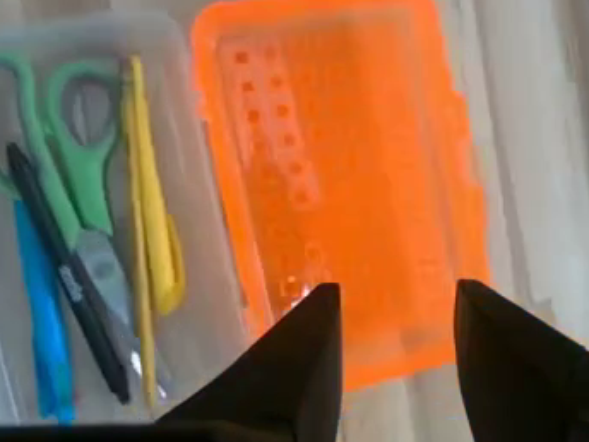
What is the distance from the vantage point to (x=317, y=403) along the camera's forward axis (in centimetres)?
7.0

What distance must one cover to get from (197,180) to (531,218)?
22.1 cm

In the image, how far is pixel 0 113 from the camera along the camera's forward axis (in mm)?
278

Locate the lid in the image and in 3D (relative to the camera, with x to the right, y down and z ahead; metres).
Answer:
(333, 172), at (0.023, -0.029, 0.326)

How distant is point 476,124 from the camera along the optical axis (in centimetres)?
35.3

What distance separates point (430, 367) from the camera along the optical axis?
35.0 centimetres

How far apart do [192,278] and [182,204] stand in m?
0.04

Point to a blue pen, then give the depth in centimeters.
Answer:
[41,326], 28.8 centimeters

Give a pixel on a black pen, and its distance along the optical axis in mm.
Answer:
[65,269], 284 mm

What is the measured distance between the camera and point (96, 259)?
29.1 cm

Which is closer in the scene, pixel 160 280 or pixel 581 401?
pixel 581 401

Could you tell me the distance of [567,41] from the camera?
14.45 inches

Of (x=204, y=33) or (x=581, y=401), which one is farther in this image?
(x=204, y=33)

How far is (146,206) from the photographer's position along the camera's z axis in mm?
297

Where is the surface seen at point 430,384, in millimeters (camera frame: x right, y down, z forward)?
(87, 104, 350)

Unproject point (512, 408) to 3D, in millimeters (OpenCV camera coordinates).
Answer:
(29, 25, 72)

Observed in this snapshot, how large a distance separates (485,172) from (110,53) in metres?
0.23

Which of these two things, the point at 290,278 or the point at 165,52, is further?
the point at 290,278

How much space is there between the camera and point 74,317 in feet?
0.97

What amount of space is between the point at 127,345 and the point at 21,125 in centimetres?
12.3
